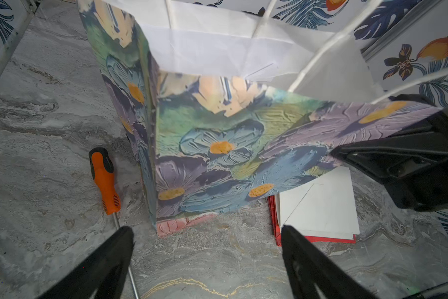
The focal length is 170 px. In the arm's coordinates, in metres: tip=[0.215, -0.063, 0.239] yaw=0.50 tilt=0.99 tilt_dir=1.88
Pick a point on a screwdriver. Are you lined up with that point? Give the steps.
Screwdriver: pixel (104, 179)
Going straight down, the gripper lands at: (170, 237)
Offset right in the picture ≈ -0.116 m
Offset up in the picture ≈ 0.079 m
Picture right, in the arm's axes = (cos(yaw), sin(yaw)) = (cos(0.50), sin(0.50)) = (0.878, 0.479)
Picture up, in the arm's axes = (-sin(yaw), cos(yaw)) = (-0.479, 0.878)
Move = offset right × picture right + offset up × picture up = -0.116 × (0.878, 0.479) + 0.079 × (-0.479, 0.878) = (-0.140, 0.014) m
New position = tip + move = (0.215, -0.063) + (-0.140, 0.014) = (0.075, -0.049) m
Distance to move = √((-0.140)² + 0.014²) = 0.141 m
Lined up (within 0.02 m)? 0.141 ≥ 0.02, so no
